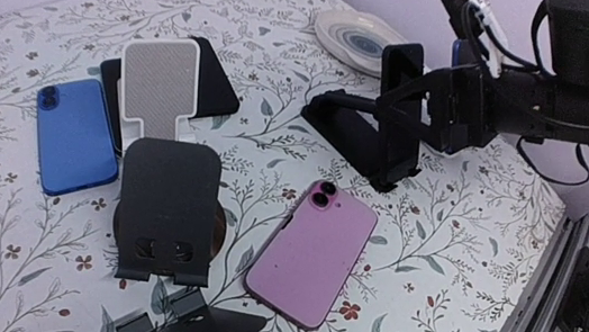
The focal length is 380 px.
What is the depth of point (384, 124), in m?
0.357
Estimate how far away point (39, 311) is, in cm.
21.8
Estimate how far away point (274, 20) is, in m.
0.554
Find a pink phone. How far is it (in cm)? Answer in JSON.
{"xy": [297, 276], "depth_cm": 30.5}
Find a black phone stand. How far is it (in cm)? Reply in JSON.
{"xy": [165, 212], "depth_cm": 25.1}
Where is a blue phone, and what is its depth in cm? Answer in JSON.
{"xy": [78, 160], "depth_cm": 28.8}
